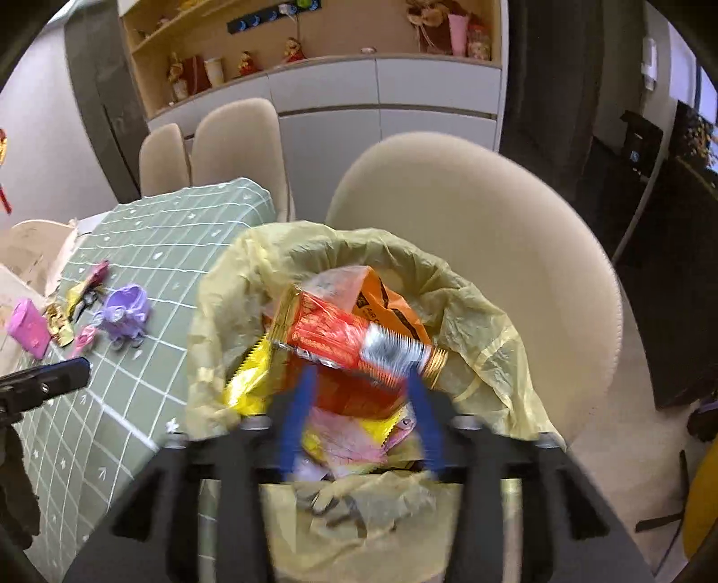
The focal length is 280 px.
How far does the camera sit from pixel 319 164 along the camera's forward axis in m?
1.033

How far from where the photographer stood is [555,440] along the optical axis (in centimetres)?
6.2

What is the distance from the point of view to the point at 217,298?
0.564 feet

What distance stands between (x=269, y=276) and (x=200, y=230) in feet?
0.787

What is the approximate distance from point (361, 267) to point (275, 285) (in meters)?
0.072

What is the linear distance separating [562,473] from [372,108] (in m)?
1.054

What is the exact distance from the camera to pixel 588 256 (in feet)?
0.424

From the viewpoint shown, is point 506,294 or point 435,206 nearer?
point 506,294

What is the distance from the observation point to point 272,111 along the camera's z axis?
652 mm

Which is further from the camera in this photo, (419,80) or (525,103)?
(525,103)

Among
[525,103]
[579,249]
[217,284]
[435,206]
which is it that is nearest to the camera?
[579,249]

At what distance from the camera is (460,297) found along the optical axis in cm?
21.4

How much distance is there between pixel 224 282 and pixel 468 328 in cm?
18.8

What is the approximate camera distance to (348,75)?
723mm

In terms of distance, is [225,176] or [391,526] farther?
[225,176]

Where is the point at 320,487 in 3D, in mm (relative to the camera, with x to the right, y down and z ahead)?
(-20, 95, 118)

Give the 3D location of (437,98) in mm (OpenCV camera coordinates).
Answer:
(264, -685, 725)

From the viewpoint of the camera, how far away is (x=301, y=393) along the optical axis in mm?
95

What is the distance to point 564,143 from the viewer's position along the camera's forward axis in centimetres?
176.5

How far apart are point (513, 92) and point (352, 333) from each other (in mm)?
4253

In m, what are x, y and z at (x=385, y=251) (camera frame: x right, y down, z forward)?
(0.023, -0.044, 0.240)

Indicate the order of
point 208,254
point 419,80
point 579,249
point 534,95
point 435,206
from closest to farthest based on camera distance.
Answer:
1. point 579,249
2. point 435,206
3. point 208,254
4. point 419,80
5. point 534,95

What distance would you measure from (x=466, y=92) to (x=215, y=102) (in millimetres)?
1015
